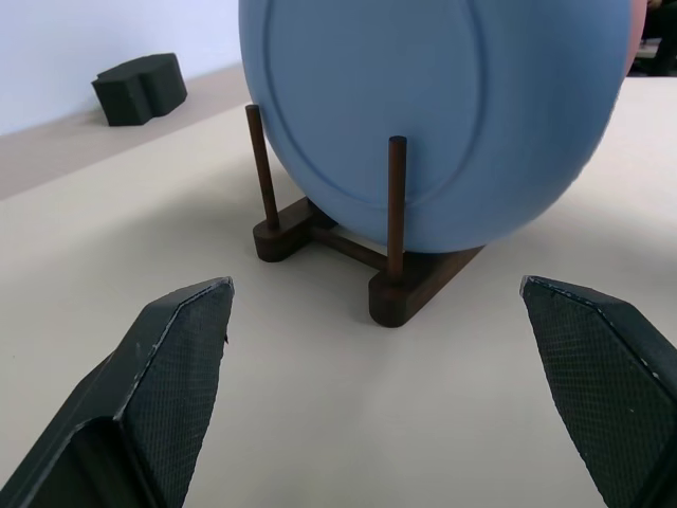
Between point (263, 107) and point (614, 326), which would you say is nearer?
point (614, 326)

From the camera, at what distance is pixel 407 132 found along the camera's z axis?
0.17 metres

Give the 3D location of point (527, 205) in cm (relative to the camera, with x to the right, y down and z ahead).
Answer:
(7.8, -2.0, 17.2)

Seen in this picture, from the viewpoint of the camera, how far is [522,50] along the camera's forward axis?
134mm

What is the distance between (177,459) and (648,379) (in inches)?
2.90

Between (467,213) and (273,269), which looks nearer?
(467,213)

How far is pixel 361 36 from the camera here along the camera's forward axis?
0.16 m

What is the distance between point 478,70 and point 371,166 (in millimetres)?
65

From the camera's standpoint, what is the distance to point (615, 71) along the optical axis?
145 mm

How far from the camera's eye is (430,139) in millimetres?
167

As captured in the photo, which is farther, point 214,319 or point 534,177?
point 534,177

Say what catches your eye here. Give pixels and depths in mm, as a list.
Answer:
- small dark wooden dish rack (397, 287): 207 mm

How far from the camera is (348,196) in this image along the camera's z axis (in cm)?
21.3

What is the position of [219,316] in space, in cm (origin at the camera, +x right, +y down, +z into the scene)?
(-2.6, 1.4, 9.2)

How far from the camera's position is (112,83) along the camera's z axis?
48.2 centimetres

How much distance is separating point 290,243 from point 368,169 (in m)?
0.09

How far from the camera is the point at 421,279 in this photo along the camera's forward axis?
8.35 inches

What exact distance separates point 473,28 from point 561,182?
0.230 feet
